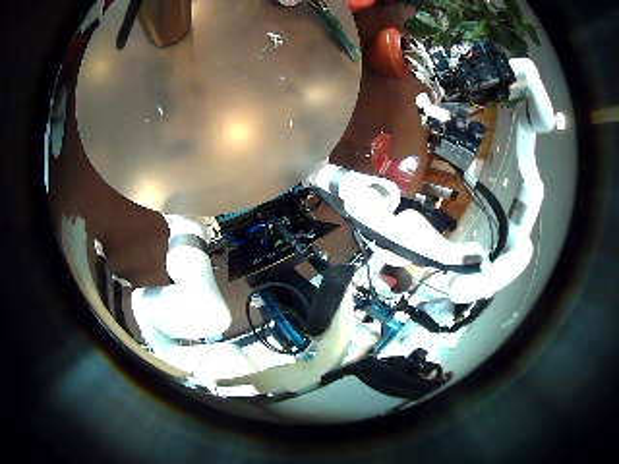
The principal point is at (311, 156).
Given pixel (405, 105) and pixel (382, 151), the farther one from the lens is pixel (405, 105).
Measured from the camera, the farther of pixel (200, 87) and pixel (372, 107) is pixel (372, 107).
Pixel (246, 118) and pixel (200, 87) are 12.2 cm apart.
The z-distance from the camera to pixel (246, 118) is 30.8 cm.
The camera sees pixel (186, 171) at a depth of 24.6 cm.
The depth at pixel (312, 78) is 39.0 cm.
